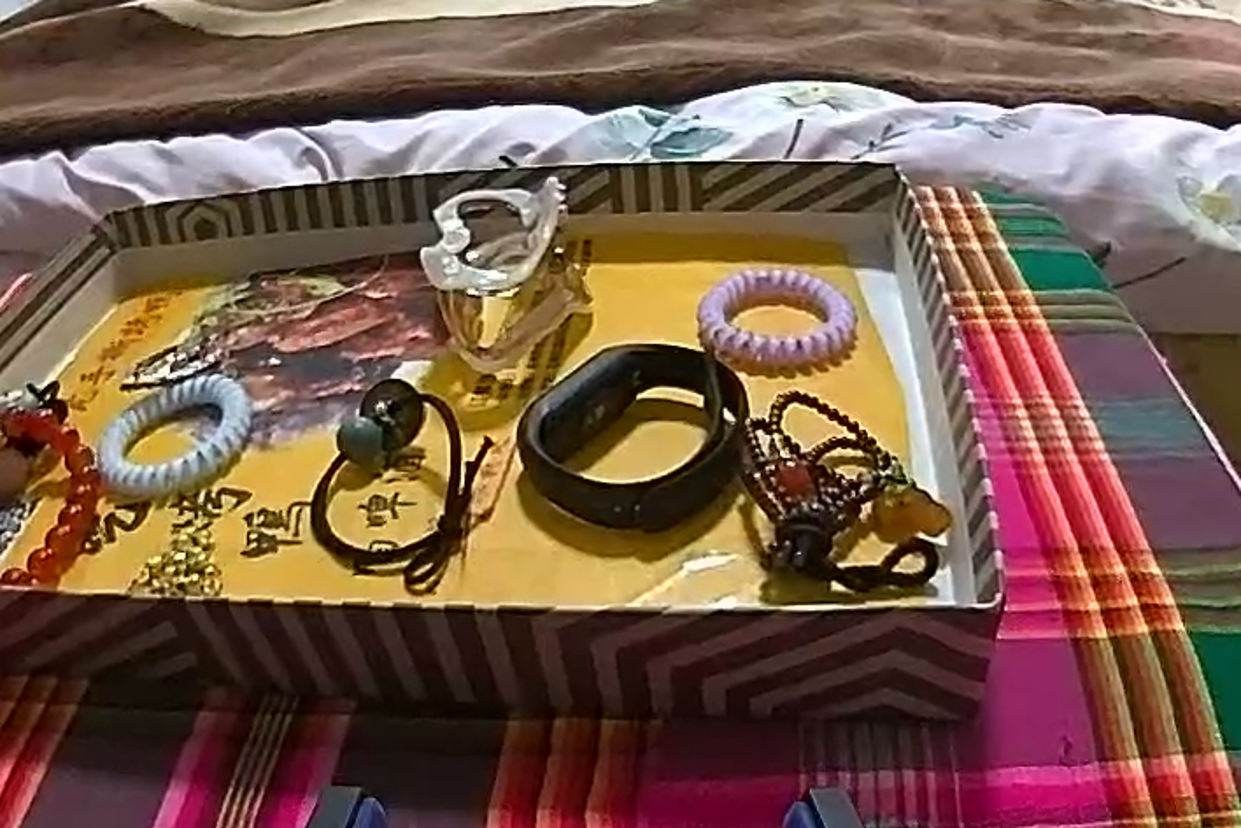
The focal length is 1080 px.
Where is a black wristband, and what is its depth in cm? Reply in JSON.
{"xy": [598, 395], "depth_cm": 29.3}
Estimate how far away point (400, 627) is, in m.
0.218
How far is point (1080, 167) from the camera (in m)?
0.584
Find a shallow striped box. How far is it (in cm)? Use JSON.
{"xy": [393, 648], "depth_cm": 22.4}
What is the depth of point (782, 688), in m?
0.217
